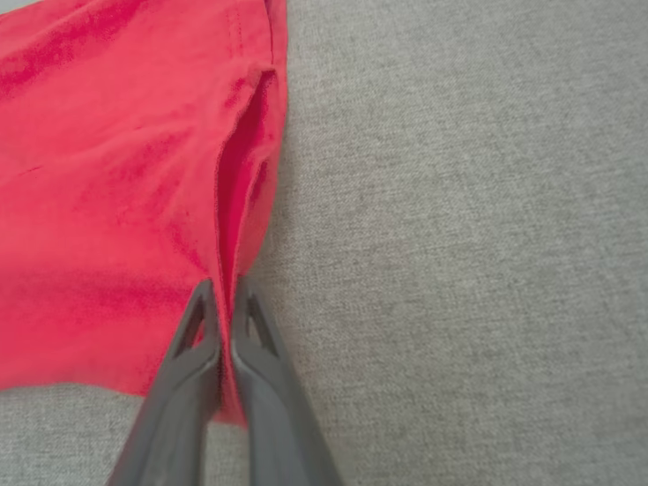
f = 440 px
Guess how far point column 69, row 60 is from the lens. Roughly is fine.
202 mm

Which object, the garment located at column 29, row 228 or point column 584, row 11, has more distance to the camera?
point column 584, row 11

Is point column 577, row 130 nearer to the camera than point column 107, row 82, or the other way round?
point column 577, row 130

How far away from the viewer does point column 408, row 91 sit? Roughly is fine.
166 mm

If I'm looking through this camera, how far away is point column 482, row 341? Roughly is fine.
121 mm

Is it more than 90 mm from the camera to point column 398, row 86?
yes

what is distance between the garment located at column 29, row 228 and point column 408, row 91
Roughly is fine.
143 mm

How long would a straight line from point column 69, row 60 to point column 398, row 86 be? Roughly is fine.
158 mm

